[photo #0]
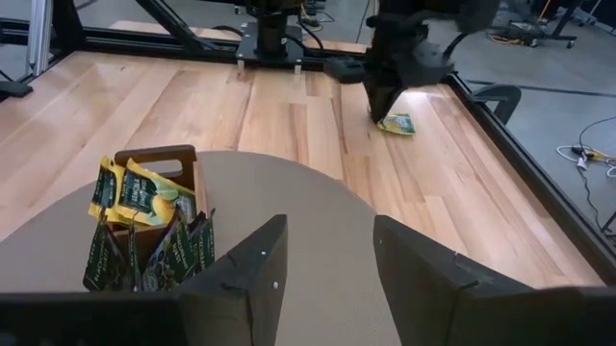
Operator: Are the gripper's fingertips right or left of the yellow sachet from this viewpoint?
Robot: right
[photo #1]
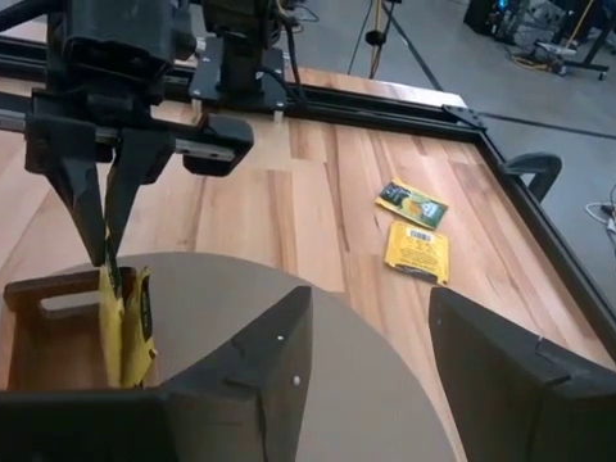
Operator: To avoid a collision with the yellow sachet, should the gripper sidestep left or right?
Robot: left
